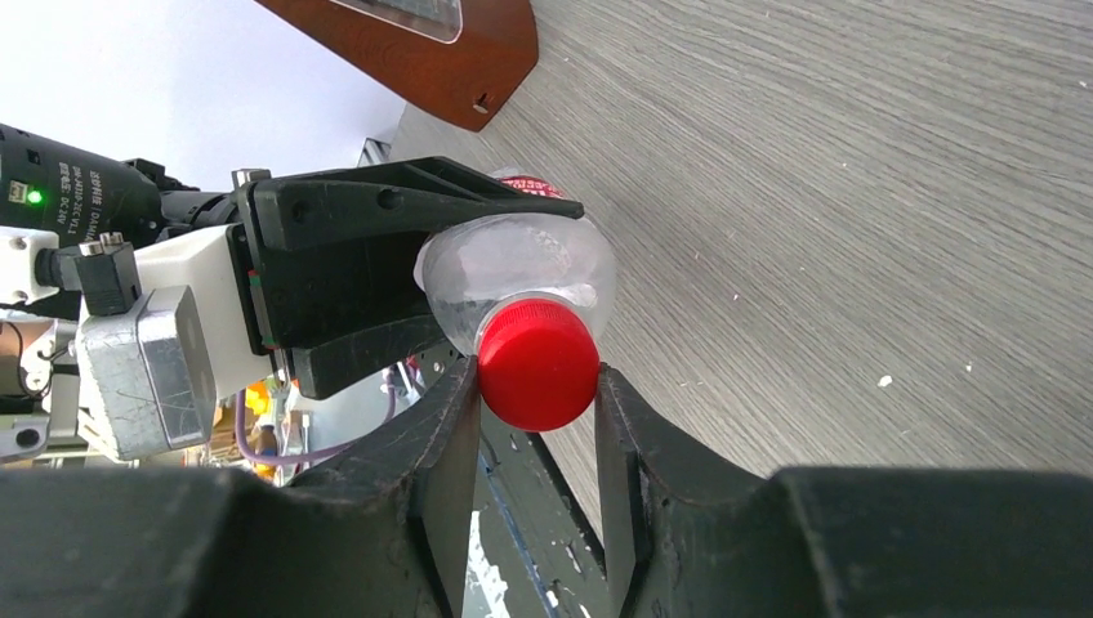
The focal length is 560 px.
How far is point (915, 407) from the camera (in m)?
0.22
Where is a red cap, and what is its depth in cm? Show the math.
Location: (536, 350)
Endpoints: (538, 300), (538, 430)
Size in pixels = 430 - 300 = 130 px
Real size ≈ 3.3 cm
Depth = focal length · real size / size in pixels = 560 · 3.3 / 130 = 14.2 cm
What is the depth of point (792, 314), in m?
0.26
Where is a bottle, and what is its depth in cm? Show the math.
Location: (517, 269)
Endpoints: (438, 322), (606, 322)
Size in pixels = 606 - 438 = 168 px
Real size ≈ 6.2 cm
Depth = focal length · real size / size in pixels = 560 · 6.2 / 168 = 20.7 cm
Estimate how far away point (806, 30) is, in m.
0.27
